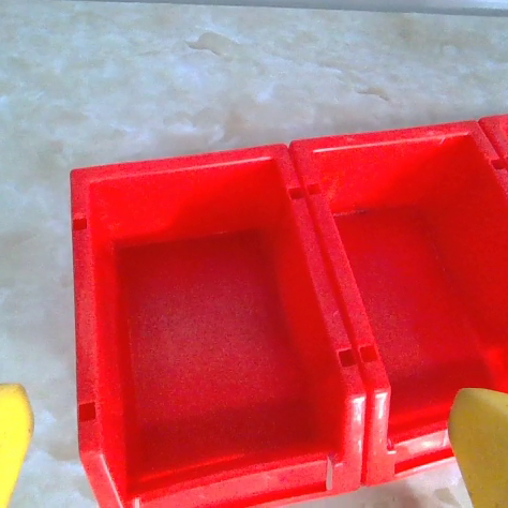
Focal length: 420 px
> After a 20 cm push forward along its pointing axis, is the end effector still shy of the red tray at <288, 309>? True or false?
False
> Compared with the jaws, is the red tray at <288, 309> on the left or the right?
right
